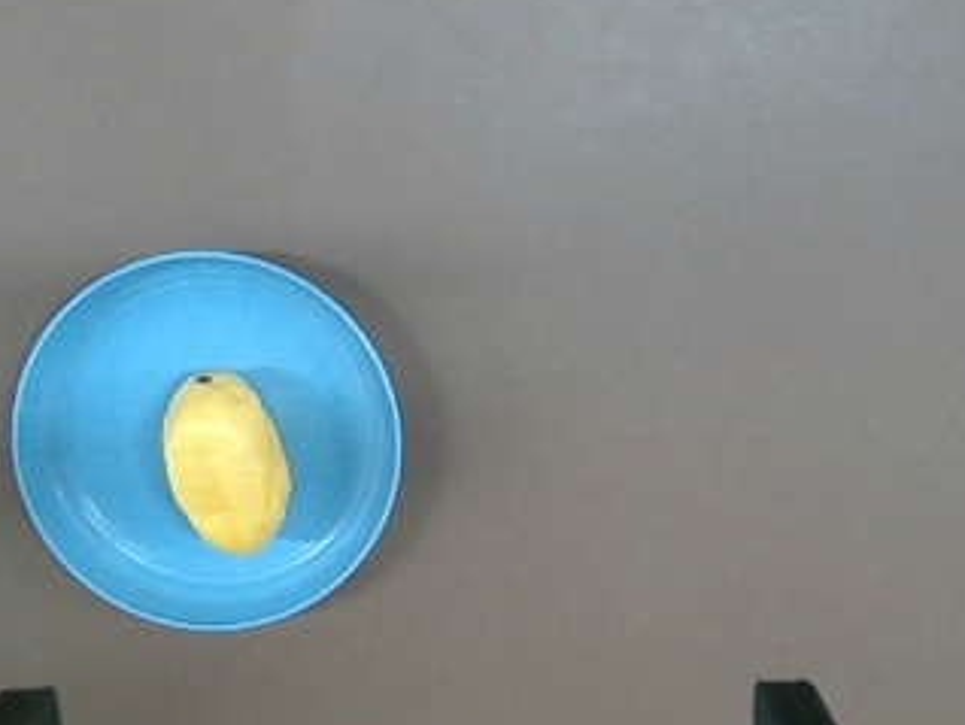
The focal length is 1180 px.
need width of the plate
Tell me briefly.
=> 19.7 cm, roughly.
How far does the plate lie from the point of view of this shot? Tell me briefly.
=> Looks like 60.9 cm.
